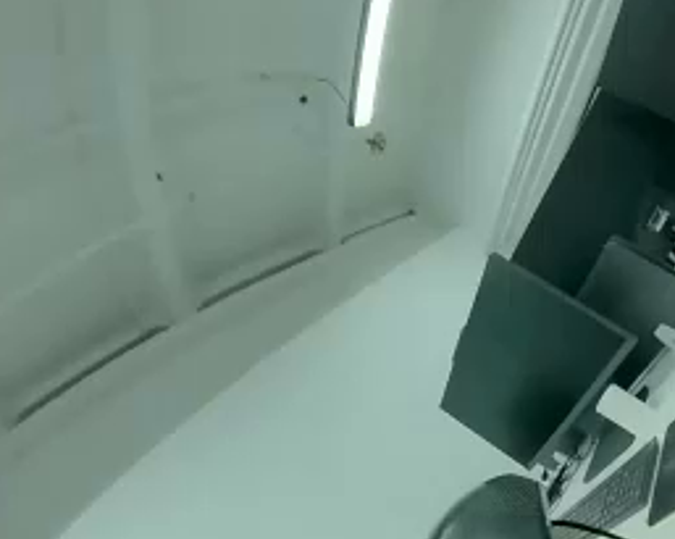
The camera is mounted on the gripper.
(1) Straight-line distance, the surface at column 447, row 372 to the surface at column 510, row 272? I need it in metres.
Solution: About 2.00 m
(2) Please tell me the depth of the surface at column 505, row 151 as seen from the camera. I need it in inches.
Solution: About 139 in
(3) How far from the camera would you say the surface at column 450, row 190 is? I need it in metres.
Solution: About 4.17 m
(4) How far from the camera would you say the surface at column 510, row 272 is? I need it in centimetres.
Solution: About 70 cm
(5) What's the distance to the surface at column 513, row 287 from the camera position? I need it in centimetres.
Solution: About 70 cm
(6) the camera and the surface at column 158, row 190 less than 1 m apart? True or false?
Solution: False
